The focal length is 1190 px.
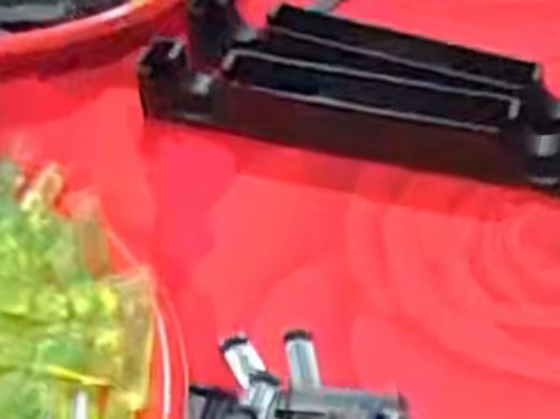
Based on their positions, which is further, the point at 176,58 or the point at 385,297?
the point at 176,58

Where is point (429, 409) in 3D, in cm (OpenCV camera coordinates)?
(5.1, 6.8, 40.9)

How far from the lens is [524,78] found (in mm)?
489

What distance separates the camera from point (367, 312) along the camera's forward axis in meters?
0.439

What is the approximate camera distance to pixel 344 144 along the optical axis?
0.499 m

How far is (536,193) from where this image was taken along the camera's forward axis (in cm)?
48.4

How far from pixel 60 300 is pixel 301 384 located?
8.7cm

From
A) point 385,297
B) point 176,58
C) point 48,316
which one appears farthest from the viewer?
point 176,58

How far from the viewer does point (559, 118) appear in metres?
0.488

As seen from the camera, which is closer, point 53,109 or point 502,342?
point 502,342

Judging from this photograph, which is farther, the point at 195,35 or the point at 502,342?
the point at 195,35

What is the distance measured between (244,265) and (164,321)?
0.063 metres

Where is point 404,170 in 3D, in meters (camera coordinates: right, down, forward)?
(0.052, -0.016, 0.493)

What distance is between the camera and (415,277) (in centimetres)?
45.1

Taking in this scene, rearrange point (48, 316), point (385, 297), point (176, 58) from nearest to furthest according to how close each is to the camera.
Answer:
point (48, 316) → point (385, 297) → point (176, 58)

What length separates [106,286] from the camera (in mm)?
401

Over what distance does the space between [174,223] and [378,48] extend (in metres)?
0.117

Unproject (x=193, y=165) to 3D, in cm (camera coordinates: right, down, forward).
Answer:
(-3.6, -1.9, 50.1)

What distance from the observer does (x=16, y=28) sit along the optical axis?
53.9cm

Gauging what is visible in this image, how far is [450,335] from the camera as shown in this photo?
43.3 centimetres

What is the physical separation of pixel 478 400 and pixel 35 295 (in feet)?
0.505

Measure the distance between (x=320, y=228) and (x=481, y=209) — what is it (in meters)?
0.067

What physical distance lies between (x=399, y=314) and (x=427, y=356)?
0.021 m
